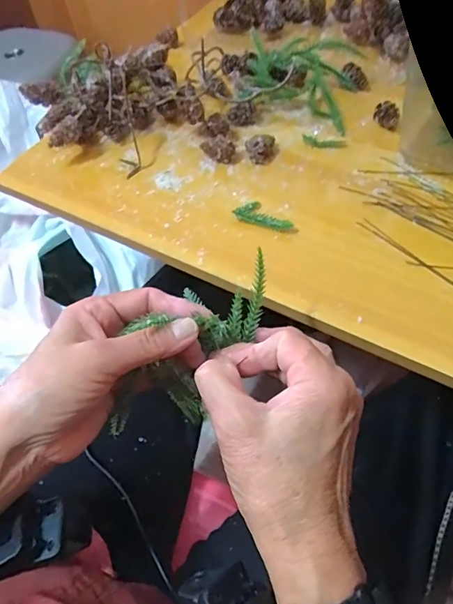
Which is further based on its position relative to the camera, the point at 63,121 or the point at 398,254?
the point at 63,121

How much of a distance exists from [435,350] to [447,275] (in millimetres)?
69

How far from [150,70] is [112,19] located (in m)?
0.752

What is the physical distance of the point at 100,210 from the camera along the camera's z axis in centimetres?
43.4

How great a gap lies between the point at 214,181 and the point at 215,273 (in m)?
0.114

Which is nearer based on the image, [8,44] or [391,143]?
[391,143]

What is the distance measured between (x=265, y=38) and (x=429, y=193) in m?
0.322

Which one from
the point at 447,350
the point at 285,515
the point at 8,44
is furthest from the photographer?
the point at 8,44

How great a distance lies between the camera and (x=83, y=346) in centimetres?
24.3

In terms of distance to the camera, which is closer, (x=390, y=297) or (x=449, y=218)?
(x=390, y=297)

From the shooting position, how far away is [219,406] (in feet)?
0.743

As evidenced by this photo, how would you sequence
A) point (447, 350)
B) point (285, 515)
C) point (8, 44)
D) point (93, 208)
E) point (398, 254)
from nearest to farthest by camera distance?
point (285, 515)
point (447, 350)
point (398, 254)
point (93, 208)
point (8, 44)

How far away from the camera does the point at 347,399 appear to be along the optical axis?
22.0cm

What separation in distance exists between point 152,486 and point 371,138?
0.401 metres

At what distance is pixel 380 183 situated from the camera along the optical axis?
426 millimetres

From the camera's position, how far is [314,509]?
0.663 ft

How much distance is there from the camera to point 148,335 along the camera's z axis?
0.831ft

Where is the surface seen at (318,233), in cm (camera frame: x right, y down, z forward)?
(8.1, -6.0, 39.8)

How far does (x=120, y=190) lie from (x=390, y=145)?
0.274 m

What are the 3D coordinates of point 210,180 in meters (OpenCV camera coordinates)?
(-0.016, -0.119, 0.446)

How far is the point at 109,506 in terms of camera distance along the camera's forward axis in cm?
37.9

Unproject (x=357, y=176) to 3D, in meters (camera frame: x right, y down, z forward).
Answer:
(0.125, -0.119, 0.431)

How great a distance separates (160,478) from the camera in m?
0.417
